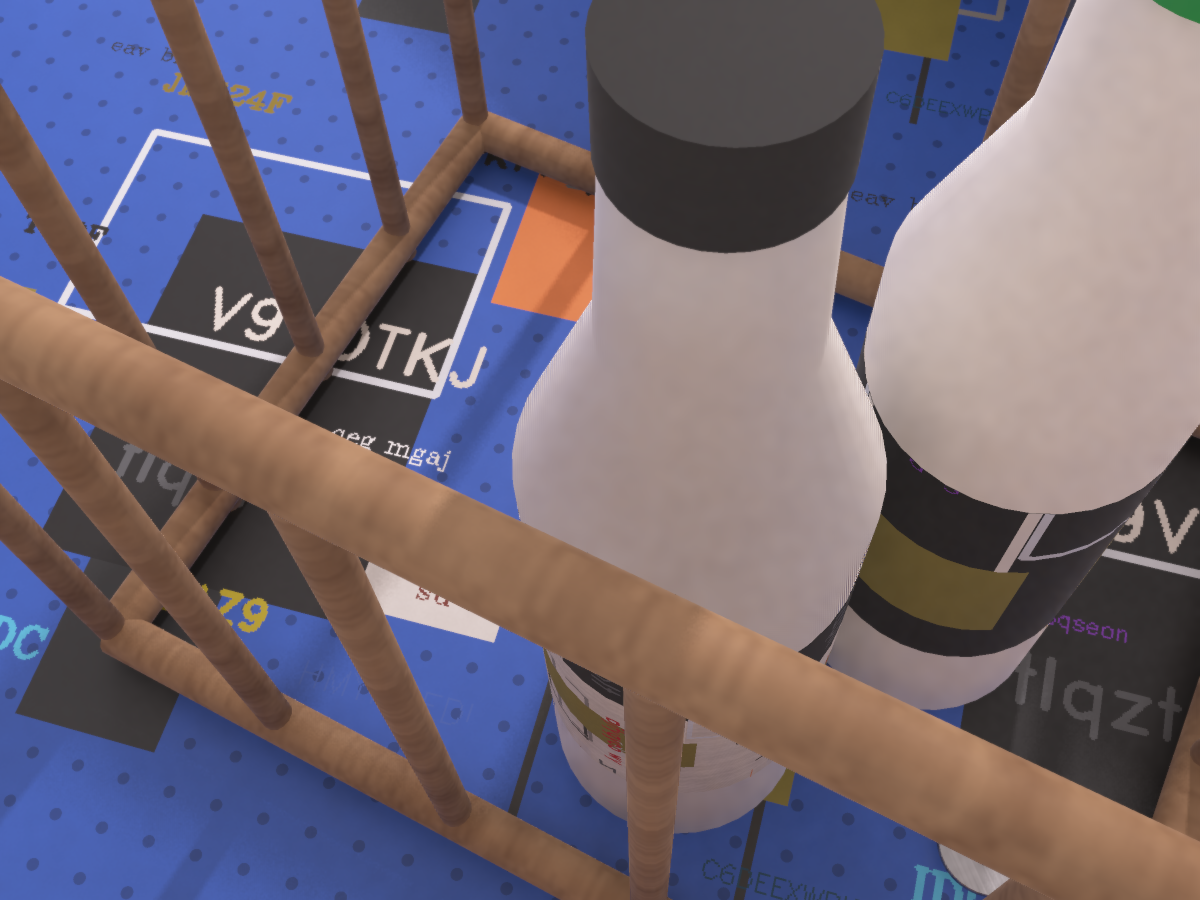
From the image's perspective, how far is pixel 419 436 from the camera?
1.248 ft

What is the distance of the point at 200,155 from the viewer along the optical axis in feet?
1.407

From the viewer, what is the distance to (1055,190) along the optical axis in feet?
0.634

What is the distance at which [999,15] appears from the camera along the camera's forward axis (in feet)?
1.469

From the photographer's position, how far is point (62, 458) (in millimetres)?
205

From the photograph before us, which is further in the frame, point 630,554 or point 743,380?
point 630,554

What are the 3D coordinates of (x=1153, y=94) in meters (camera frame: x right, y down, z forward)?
(0.069, -0.044, 0.171)

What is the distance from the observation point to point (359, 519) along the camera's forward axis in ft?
0.503

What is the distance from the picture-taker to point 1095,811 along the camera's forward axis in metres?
0.136

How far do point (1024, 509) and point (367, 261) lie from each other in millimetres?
217

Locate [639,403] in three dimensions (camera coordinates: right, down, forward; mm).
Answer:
(5, -6, 179)

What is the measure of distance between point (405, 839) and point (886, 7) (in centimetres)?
30.3

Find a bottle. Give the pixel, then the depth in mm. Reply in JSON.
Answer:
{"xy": [712, 352], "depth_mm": 163}

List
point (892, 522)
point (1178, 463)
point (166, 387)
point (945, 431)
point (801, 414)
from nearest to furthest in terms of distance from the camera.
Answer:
1. point (166, 387)
2. point (801, 414)
3. point (945, 431)
4. point (892, 522)
5. point (1178, 463)

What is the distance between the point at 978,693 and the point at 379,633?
18.2 centimetres

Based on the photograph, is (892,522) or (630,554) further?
(892,522)

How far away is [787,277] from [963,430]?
8.4 centimetres

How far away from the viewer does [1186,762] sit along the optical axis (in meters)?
0.321
